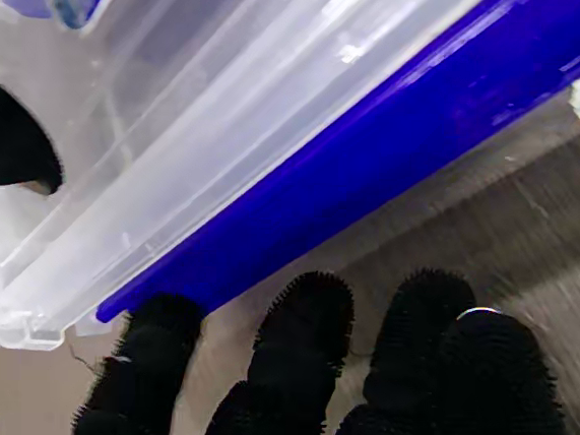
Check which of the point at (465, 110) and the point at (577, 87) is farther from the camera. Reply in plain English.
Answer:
In terms of distance to the camera, between the point at (465, 110) and the point at (577, 87) the larger belongs to the point at (577, 87).
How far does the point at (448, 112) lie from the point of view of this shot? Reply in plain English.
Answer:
The point at (448, 112) has a depth from the camera of 4.4 inches.
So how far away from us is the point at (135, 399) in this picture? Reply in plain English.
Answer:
From where the picture was taken, the point at (135, 399) is about 5.0 inches away.
